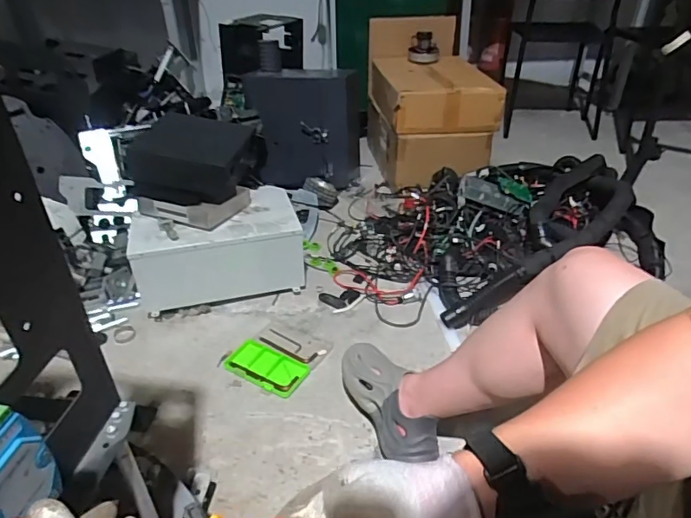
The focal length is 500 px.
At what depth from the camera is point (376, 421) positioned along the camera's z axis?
980mm

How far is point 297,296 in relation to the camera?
138.6 centimetres

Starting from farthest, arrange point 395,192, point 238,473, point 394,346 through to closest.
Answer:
point 395,192, point 394,346, point 238,473

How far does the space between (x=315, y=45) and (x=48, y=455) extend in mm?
2611

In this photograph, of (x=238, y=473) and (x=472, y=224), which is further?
(x=472, y=224)

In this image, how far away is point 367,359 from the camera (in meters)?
1.06

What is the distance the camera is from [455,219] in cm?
151.2

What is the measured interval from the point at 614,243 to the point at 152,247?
4.476 ft

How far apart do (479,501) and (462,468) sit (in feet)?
0.08

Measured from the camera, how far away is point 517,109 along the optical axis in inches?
102.46

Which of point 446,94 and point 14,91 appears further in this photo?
point 446,94

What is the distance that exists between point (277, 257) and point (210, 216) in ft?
0.68

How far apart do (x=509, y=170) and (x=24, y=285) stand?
5.092 ft

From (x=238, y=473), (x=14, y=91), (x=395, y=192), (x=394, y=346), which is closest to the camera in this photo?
(x=238, y=473)

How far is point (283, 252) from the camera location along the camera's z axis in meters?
1.33

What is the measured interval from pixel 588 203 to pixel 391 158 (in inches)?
26.70

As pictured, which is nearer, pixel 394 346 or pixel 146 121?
pixel 394 346

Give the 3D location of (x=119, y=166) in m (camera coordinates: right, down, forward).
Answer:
(-0.655, -0.267, 1.459)

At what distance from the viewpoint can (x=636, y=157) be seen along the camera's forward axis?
2055 millimetres

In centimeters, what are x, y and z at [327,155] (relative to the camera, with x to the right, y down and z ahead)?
(-6.6, -37.3, 181.3)

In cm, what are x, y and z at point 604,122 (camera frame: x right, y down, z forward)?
(126.7, -66.7, 246.1)

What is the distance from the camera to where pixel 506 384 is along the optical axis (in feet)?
2.51

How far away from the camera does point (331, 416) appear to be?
3.474ft
